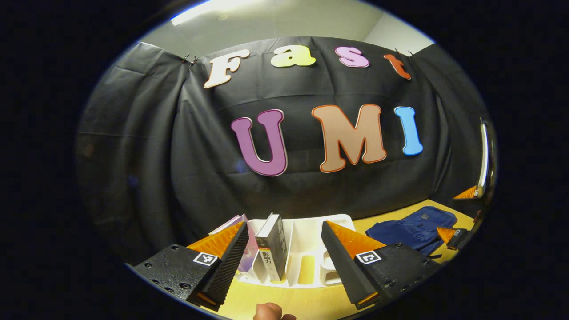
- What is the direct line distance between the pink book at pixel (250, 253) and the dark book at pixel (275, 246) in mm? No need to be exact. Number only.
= 107
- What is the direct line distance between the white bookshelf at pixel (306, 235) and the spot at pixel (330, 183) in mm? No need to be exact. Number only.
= 283
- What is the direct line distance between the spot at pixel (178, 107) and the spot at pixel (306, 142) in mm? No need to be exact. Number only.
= 723
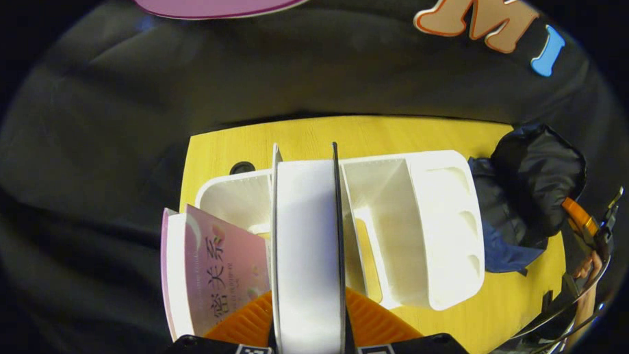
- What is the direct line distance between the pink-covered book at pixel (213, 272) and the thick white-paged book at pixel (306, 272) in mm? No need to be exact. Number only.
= 104
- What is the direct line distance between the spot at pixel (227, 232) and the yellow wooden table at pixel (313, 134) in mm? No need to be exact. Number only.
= 345
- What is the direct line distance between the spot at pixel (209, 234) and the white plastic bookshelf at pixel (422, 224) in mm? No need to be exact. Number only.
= 227
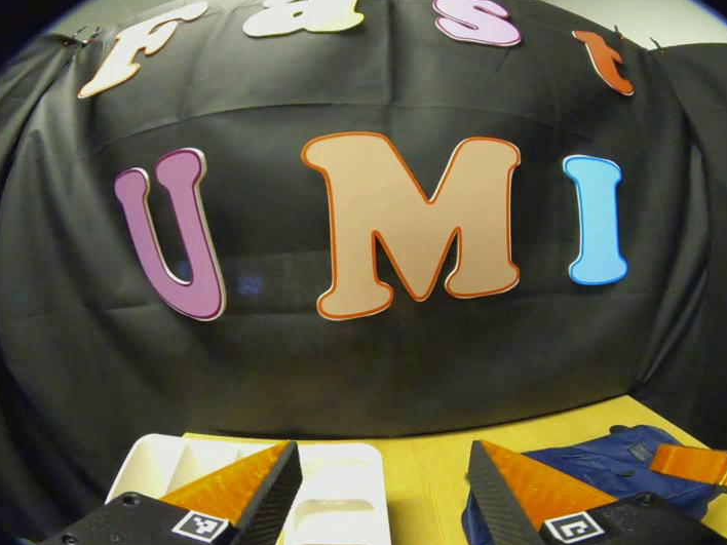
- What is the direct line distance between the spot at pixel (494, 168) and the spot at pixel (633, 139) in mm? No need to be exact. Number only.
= 446
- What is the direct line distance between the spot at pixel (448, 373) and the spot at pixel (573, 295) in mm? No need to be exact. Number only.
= 302
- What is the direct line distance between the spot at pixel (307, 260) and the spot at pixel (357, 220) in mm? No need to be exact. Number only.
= 104
